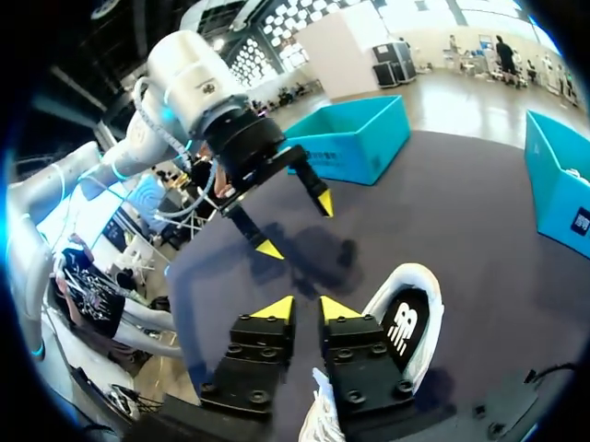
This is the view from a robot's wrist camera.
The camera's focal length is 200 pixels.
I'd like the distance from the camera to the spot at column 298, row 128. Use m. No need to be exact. 0.67
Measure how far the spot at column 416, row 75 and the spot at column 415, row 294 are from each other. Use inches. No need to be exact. 276
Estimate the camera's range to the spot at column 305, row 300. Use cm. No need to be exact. 32
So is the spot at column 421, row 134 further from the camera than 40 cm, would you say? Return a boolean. True
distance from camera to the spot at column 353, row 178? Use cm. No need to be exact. 47
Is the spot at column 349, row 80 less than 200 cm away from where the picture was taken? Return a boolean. False
